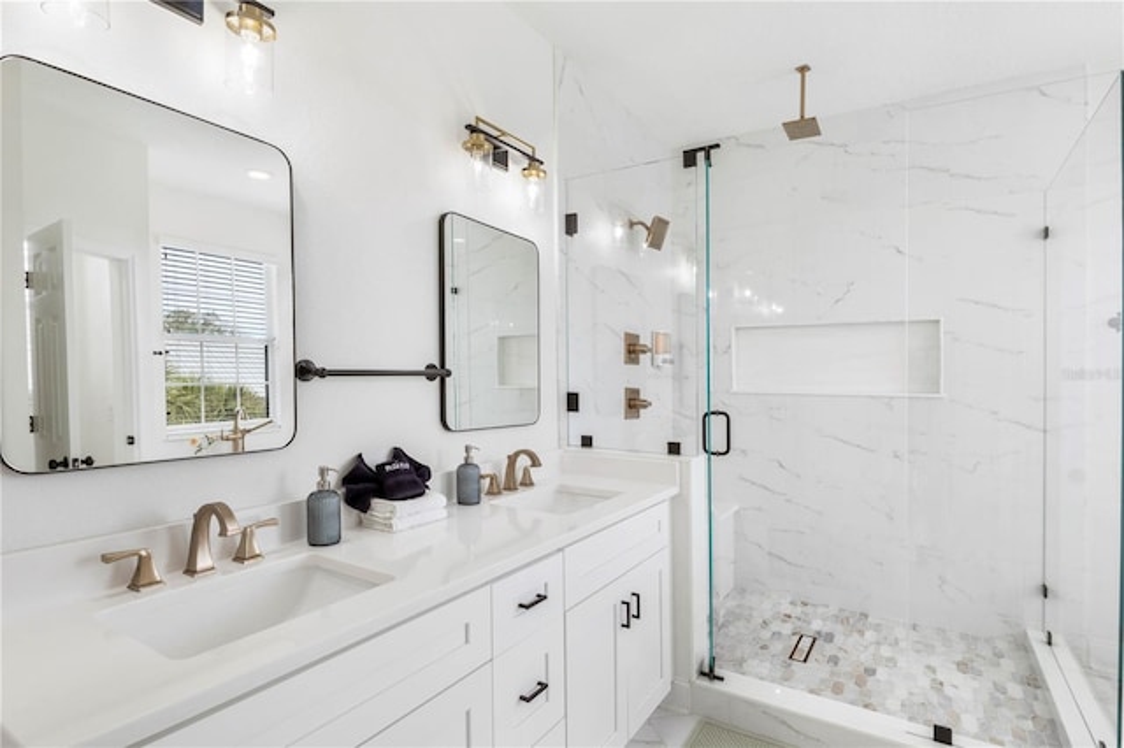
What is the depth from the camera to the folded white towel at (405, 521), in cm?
158.3
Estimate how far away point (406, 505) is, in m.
1.576
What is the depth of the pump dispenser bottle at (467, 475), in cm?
188.2
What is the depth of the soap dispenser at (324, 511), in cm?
142.2
